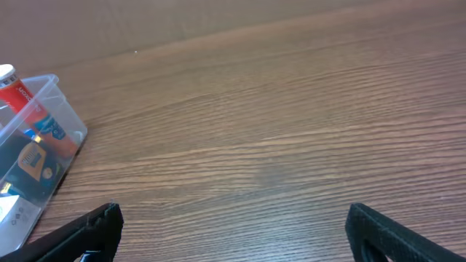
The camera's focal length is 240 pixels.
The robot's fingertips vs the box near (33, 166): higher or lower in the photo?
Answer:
Lower.
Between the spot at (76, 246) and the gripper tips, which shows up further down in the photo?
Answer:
The spot at (76, 246).
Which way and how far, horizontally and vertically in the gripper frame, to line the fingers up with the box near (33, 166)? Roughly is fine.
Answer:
Left: 24 centimetres; down: 9 centimetres.
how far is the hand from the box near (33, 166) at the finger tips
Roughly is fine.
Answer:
30 centimetres.
